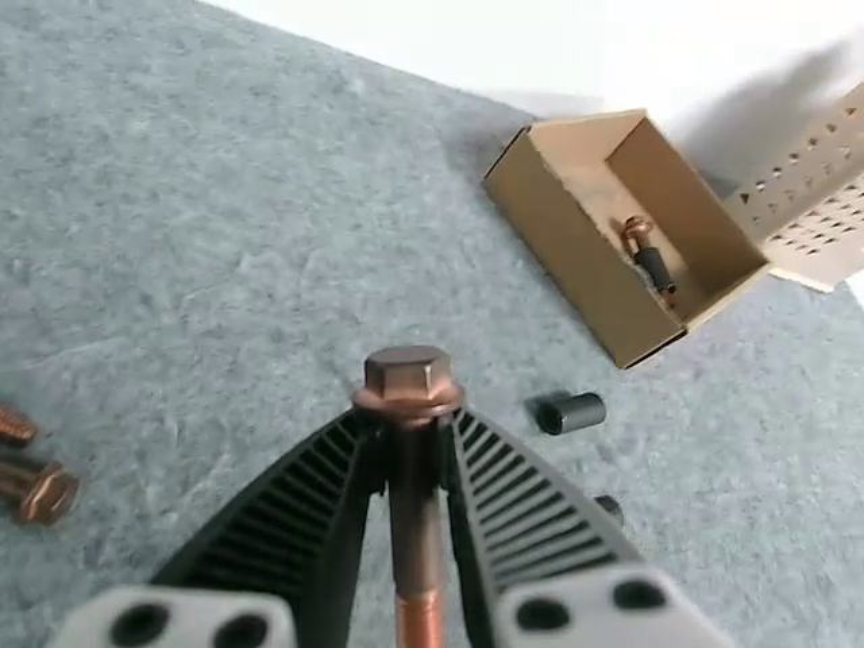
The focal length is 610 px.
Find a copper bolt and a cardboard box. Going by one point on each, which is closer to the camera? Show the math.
Copper bolt: pixel (19, 431), depth: about 19.5 cm
Cardboard box: pixel (618, 149), depth: about 48.3 cm
Comparison: 19.5 < 48.3
Closer to the camera: copper bolt
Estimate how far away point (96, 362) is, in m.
0.22
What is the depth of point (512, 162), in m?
0.37
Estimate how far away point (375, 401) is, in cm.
11.6
